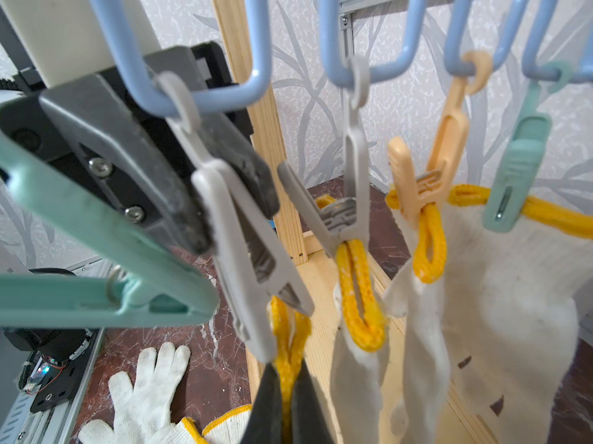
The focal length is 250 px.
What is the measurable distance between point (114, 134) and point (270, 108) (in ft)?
1.036

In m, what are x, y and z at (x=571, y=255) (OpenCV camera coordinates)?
(0.124, 0.014, 0.120)

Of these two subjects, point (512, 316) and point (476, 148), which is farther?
point (476, 148)

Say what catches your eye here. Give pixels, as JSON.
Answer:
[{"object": "yellow cuff", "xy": [285, 335]}, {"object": "pale grey clip", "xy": [245, 238]}]

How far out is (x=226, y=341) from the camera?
0.426 meters

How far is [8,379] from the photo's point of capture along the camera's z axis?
45.0 cm

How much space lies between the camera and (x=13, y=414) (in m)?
0.396

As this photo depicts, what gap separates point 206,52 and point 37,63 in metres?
0.069

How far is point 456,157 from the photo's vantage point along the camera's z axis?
10.4 centimetres

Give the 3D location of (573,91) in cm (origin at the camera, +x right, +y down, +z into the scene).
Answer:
(30.9, -13.6, 29.7)

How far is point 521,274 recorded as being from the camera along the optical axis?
13.1 centimetres

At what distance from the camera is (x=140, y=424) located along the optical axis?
34.4cm

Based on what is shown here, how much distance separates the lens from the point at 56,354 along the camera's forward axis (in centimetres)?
42.9

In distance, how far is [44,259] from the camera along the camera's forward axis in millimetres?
670

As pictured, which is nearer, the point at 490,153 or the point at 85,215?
the point at 85,215

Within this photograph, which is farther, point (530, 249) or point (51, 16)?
point (530, 249)

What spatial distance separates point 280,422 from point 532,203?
0.148 meters

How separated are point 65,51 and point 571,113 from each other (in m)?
0.464
